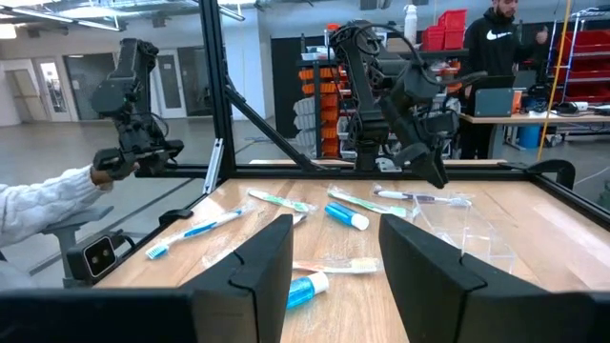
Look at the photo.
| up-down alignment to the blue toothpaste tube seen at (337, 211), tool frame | Down by 0.200 meters. |
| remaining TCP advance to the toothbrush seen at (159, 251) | 0.292 meters. |
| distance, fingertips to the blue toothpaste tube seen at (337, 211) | 0.445 meters. |
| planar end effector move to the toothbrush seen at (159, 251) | Left by 0.231 meters, down by 0.214 meters. |
